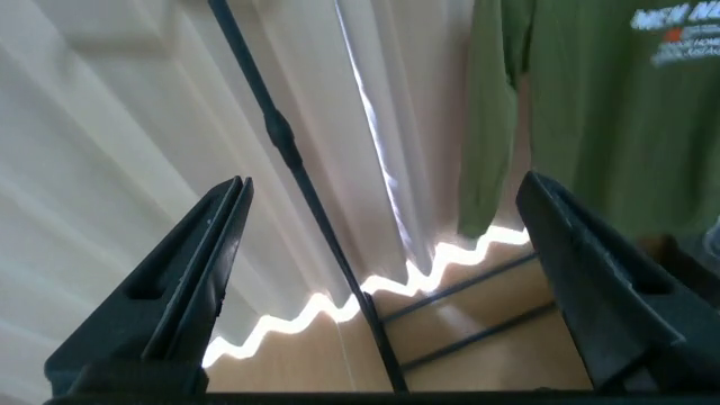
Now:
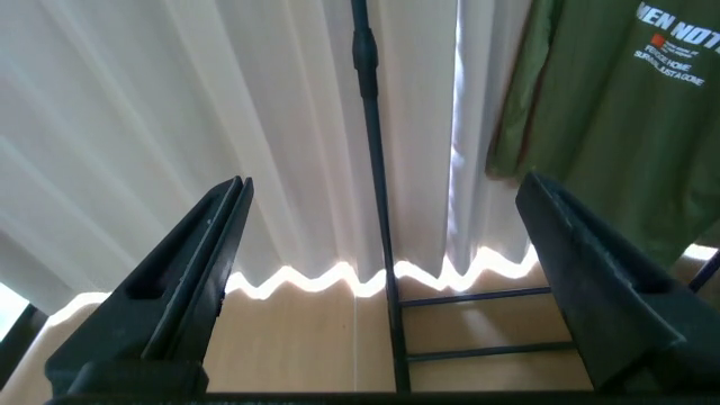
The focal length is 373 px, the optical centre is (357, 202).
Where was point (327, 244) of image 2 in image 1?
[296, 281]
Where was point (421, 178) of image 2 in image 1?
[365, 204]
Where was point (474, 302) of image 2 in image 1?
[445, 298]
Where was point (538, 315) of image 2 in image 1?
[503, 292]
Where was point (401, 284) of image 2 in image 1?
[375, 299]
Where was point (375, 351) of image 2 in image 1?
[369, 372]
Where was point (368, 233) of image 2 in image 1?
[332, 265]
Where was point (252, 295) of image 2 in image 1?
[239, 355]
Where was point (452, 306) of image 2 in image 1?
[427, 308]
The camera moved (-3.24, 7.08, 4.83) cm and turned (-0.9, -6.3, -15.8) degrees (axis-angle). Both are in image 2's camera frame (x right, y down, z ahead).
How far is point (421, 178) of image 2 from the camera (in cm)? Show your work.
Match in image 1: (365, 204)
Lens distortion: small
Without the rotation = (365, 204) rotated by (0.9, 6.3, 15.8) degrees = (406, 206)
Shift in y = 206 − 178 = 28 px
Pixels from centre = 206 − 202 = 4 px
Depth = (focal length × move down − pixels from centre × move ahead) / shift = (373 × 7.08 − 4 × 4.83) / 28 = (2640.84 − 19.32) / 28 = 2621.52 / 28 = 93.6 cm
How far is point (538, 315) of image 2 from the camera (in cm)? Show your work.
Match in image 1: (503, 292)
Lens distortion: small
Without the rotation = (503, 292) rotated by (0.9, 6.3, 15.8) degrees = (520, 334)
Shift in y = 334 − 315 = 19 px
Pixels from centre = 334 − 202 = 132 px
Depth = (focal length × move down − pixels from centre × move ahead) / shift = (373 × 7.08 − 132 × 4.83) / 19 = (2640.84 − 637.56) / 19 = 2003.28 / 19 = 105.4 cm
